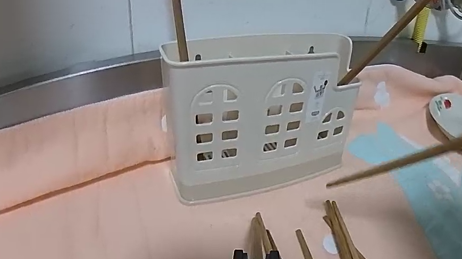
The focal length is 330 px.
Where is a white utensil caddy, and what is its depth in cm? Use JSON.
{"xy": [258, 111], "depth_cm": 27.4}
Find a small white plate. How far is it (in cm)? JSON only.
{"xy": [459, 113], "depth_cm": 49.7}
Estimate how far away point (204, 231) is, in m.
0.288
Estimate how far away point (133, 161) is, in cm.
33.4
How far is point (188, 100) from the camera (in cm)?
24.6
